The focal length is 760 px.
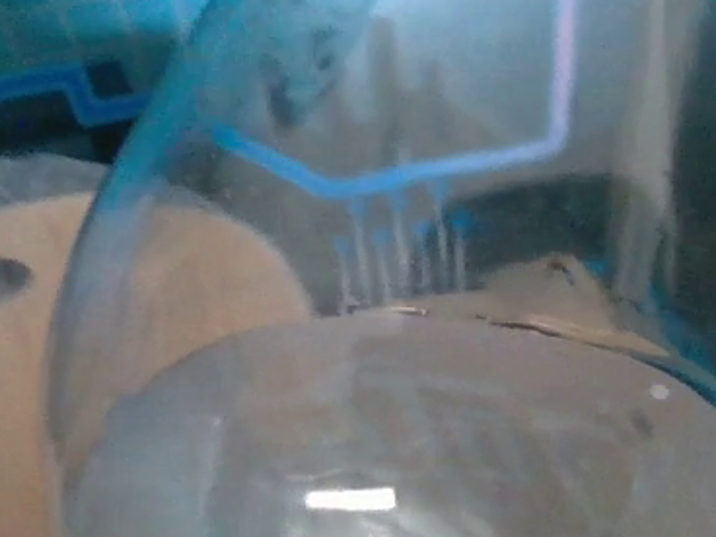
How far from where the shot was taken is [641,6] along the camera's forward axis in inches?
21.09

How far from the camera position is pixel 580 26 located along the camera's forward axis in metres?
0.535

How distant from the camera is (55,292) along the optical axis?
1.461 ft

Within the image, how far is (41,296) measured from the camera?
44.4 cm

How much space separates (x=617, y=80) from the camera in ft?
1.759

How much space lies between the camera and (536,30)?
0.538 m

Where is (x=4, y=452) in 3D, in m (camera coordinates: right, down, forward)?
(-0.215, 0.113, 0.475)

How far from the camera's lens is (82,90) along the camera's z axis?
1.813 feet

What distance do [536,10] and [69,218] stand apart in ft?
1.130

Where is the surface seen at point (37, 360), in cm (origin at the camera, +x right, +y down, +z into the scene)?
(-19.0, 5.5, 46.2)

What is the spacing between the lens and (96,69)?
1.783 ft

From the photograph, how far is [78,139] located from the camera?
576mm

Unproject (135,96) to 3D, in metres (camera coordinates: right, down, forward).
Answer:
(-0.160, -0.124, 0.559)
